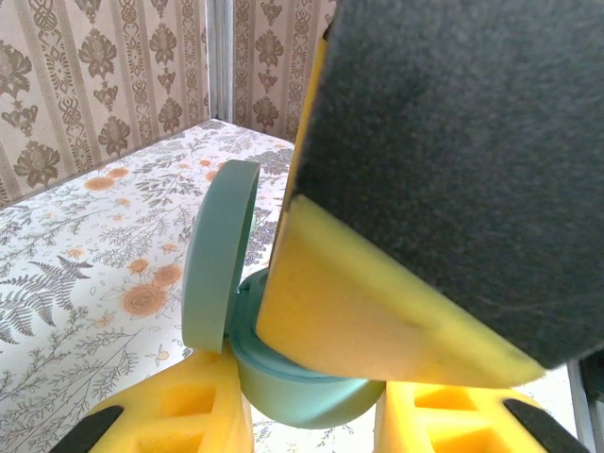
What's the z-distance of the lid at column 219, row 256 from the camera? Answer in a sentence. The lid at column 219, row 256 sits about 6.6 centimetres away.
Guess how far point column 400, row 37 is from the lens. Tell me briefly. 3.1 centimetres or so.
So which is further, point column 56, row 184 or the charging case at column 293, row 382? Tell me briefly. Point column 56, row 184.
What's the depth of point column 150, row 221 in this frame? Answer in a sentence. That's 50.7 centimetres.
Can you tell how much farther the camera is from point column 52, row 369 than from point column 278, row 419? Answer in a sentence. That's about 24.3 centimetres.
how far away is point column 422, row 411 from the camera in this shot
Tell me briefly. Roughly 6.2 centimetres from the viewpoint.
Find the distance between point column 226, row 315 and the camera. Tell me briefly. 6.9 centimetres or so.
